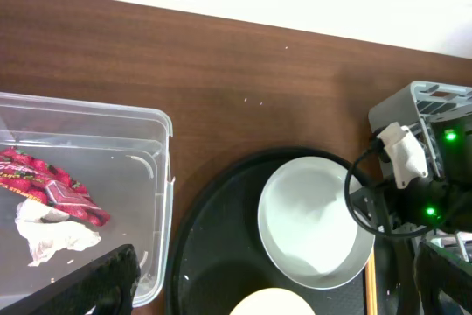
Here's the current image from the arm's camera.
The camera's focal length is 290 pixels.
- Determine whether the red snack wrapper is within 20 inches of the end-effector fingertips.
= Yes
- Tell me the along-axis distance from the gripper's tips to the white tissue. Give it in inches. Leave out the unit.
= 6.0
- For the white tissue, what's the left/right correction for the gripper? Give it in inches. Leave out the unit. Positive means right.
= -9.1
